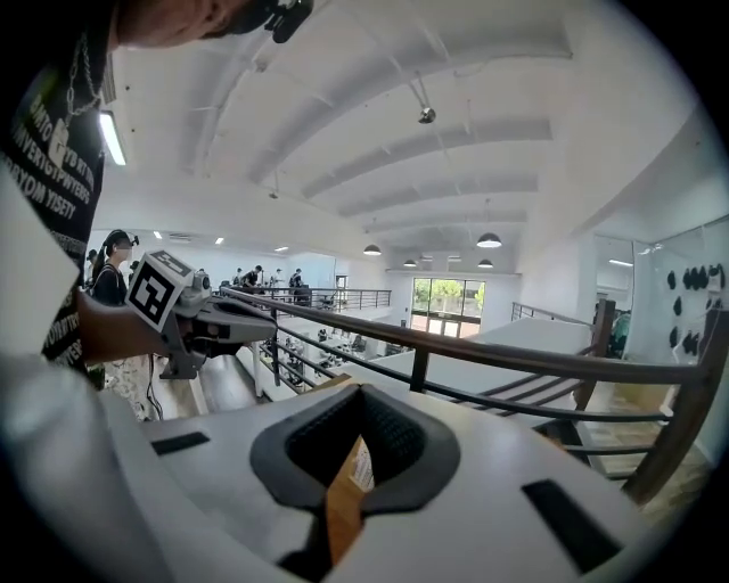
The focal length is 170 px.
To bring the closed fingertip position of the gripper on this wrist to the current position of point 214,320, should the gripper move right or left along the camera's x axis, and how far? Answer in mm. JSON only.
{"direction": "left", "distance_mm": 175}

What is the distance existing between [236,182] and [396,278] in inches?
230.65

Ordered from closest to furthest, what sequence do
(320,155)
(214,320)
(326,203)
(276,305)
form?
(214,320), (276,305), (320,155), (326,203)

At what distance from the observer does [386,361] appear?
255.0 cm

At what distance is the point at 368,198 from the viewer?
4.630 metres

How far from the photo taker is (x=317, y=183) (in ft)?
13.015

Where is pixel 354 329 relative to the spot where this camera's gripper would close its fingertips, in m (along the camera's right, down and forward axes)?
(-0.048, 0.123, 0.795)

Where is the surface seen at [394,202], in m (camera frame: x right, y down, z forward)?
(0.828, -2.658, 4.435)

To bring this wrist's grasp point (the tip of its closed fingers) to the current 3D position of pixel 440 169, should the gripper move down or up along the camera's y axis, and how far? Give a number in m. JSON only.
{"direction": "up", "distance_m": 2.776}

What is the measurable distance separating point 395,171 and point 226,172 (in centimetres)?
382.3

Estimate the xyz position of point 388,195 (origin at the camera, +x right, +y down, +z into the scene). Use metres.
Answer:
(0.666, -2.839, 4.379)

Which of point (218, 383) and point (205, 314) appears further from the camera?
point (218, 383)

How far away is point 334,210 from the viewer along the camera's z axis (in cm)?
521.1

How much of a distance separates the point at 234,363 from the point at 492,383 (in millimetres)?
3367

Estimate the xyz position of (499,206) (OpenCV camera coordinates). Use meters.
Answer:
(3.631, -2.437, 3.638)

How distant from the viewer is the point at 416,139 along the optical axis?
2358 millimetres

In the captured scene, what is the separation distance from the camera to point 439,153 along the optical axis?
2.547 m

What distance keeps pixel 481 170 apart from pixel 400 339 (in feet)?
13.530

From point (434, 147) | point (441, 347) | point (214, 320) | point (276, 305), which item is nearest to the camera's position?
point (214, 320)

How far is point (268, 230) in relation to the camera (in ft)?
13.182

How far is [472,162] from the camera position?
255.2cm

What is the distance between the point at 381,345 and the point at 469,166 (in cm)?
814.0

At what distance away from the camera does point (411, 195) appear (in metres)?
4.148

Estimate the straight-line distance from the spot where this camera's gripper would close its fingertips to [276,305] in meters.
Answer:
1.550

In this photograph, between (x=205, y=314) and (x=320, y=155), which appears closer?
(x=205, y=314)

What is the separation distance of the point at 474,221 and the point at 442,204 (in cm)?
117.5

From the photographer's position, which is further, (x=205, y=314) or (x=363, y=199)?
(x=363, y=199)
